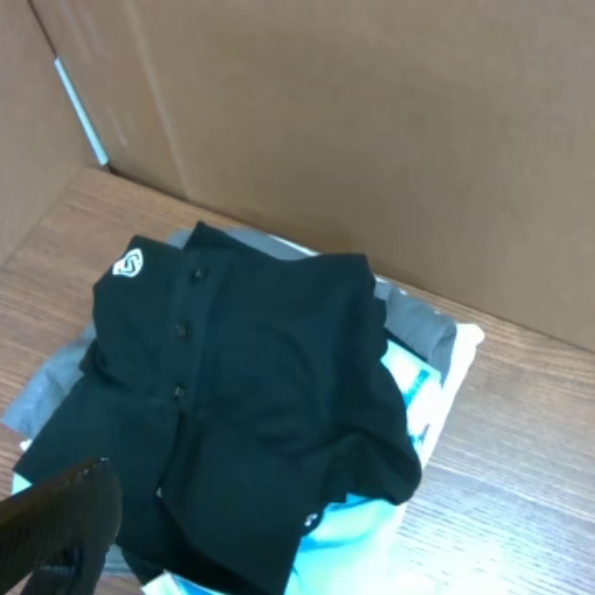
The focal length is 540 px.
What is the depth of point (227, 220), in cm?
57.5
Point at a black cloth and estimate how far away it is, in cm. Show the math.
Location: (233, 402)
Endpoints: (80, 381), (412, 448)
Size in pixels = sqrt((412 - 80)^2 + (448 - 381)^2) = 339 px
True size ≈ 22.2 cm
Distance from the camera = focal length * true size / size in pixels = 540 * 22.2 / 339 = 35.4 cm
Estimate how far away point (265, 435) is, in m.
0.327
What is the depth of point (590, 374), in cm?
54.5
